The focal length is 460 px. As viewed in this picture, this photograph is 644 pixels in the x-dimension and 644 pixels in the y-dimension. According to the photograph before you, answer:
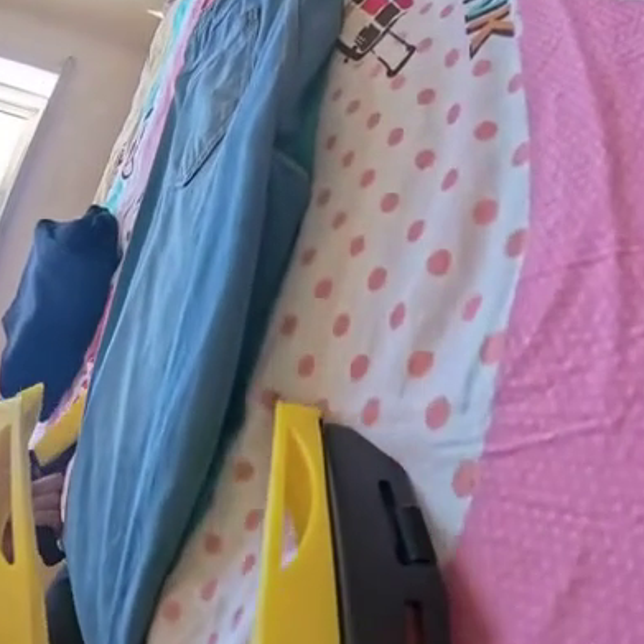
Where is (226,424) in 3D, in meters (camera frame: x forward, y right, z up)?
(0.207, -0.043, -0.047)

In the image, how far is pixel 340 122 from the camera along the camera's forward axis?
9.37 inches

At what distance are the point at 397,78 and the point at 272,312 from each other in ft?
0.416

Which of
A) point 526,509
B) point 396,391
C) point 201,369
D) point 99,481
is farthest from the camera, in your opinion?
point 99,481

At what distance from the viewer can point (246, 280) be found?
20.5 cm

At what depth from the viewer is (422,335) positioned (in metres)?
0.147

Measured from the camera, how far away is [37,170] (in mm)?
1469

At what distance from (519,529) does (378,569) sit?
36mm

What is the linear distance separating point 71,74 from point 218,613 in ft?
6.746

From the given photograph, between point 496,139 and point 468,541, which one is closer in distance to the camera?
point 468,541

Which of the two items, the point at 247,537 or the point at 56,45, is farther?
the point at 56,45

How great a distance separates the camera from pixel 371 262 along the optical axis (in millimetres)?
181

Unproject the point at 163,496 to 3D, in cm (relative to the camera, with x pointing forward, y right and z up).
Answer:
(18.4, -6.7, -7.6)

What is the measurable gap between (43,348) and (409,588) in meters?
0.681

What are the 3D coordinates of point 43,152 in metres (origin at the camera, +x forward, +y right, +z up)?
(1.493, -0.981, 0.698)

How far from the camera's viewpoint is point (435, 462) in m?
0.121

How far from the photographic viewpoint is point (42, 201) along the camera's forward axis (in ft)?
4.802

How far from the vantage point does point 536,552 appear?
87 mm

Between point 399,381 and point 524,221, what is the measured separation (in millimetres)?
60

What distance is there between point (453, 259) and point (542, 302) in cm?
3.9

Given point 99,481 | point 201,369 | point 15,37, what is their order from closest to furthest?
point 201,369, point 99,481, point 15,37

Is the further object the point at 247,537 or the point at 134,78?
the point at 134,78

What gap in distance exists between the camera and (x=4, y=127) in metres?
1.612
